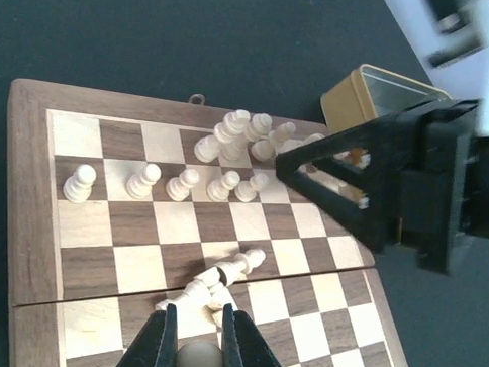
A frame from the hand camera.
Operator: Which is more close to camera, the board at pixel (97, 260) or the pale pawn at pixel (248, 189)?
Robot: board
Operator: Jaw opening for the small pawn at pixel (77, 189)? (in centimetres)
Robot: 1.5
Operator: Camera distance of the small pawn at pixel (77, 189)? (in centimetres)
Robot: 22.8
